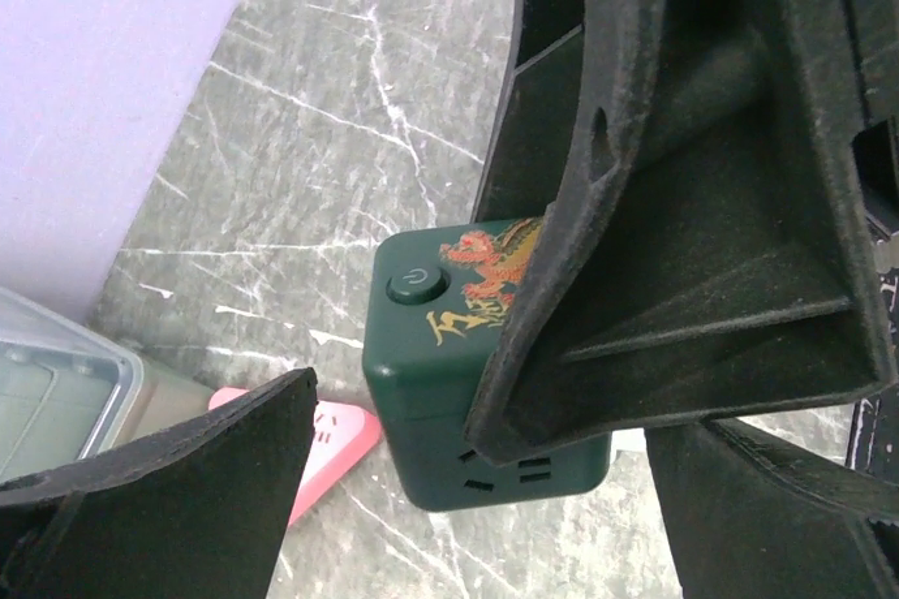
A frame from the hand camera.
**Question:** Of the gripper's left or right sides in the wrist camera view, which one lacks the pink triangular socket block at pixel [345, 426]?
**Answer:** Right

**Question:** Trimming the image upward from its lower edge, which of the pink triangular socket block at pixel [345, 426] or the dark green plug at pixel [450, 270] is the last to be trimmed off?
**Answer:** The dark green plug

